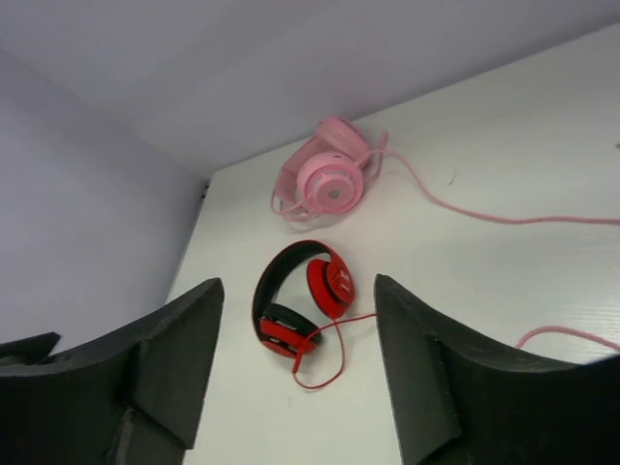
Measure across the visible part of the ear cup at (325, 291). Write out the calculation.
True size ~ 8.1 cm
Endpoints: (312, 261), (337, 317)
Size in pixels = sqrt((337 - 312)**2 + (317 - 261)**2) = 61 px
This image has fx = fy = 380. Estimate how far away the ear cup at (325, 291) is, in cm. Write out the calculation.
Distance from the camera = focal length * true size / size in pixels = 380 * 8.1 / 61 = 50.5 cm
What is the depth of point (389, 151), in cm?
63.1
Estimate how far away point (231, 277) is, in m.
0.76
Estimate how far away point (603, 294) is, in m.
0.36
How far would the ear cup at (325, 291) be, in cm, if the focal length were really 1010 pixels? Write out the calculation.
Distance from the camera = focal length * true size / size in pixels = 1010 * 8.1 / 61 = 134.1 cm
